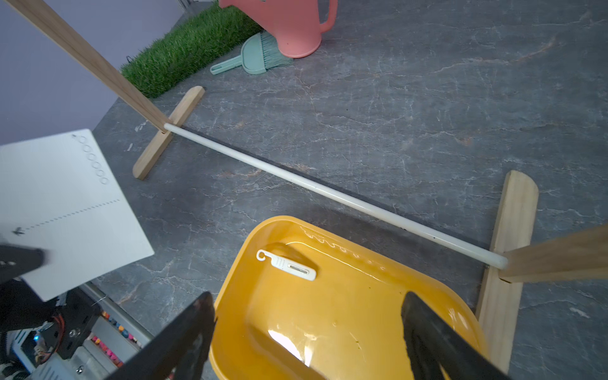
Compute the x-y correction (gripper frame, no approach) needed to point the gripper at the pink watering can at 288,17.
left by 3.5 cm; up by 16.7 cm
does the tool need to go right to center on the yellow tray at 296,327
no
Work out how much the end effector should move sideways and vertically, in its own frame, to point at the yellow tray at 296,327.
left by 1.2 cm; down by 17.6 cm
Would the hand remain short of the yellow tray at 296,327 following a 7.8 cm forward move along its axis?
yes
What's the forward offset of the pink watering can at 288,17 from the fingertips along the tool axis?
40.4 cm
